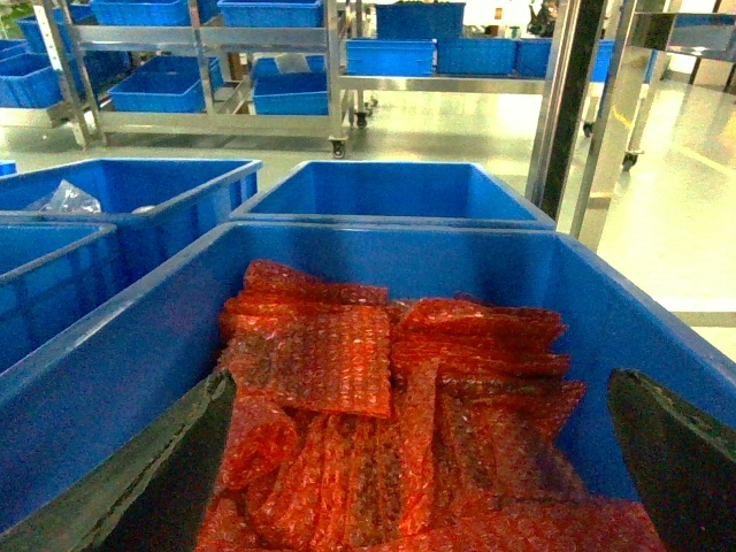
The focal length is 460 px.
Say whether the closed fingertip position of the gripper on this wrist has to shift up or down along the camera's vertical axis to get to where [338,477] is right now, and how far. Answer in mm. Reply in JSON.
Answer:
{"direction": "down", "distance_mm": 86}

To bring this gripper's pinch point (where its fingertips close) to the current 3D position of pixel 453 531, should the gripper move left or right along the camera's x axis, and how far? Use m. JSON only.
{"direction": "right", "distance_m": 0.028}

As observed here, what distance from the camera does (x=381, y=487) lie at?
0.26m

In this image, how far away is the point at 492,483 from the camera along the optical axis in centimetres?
27.8

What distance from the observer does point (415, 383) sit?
0.33 m

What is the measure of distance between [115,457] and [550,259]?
1.464 ft

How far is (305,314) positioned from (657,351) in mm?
270

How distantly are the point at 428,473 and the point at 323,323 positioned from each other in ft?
0.55

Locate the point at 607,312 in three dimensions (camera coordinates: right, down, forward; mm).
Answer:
(168, 19, 334)

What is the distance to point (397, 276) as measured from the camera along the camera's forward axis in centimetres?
48.4

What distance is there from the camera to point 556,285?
0.44 metres

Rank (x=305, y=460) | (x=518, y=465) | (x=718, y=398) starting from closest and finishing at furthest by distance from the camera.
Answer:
(x=718, y=398), (x=305, y=460), (x=518, y=465)

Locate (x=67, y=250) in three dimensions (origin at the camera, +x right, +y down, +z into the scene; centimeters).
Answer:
(-26.9, -3.1, 40.1)

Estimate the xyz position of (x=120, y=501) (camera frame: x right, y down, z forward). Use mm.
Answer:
(-36, 30, 64)

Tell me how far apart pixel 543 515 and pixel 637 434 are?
0.16 m

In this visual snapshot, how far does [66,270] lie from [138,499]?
41.3 centimetres

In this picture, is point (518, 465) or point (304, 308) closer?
point (518, 465)

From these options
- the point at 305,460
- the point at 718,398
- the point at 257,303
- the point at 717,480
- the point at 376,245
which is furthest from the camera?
the point at 376,245

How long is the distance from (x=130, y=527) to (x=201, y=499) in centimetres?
2.2

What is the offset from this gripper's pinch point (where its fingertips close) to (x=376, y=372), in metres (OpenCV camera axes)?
(-0.009, 0.041, 0.239)

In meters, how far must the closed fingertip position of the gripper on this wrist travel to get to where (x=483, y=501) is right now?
0.18

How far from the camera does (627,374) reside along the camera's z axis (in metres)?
0.10

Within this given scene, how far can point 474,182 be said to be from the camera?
0.86 m

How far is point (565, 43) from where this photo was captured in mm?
646

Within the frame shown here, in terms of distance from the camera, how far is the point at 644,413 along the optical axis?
88 millimetres

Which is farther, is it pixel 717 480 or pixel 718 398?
pixel 718 398

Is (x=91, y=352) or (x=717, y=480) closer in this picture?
(x=717, y=480)
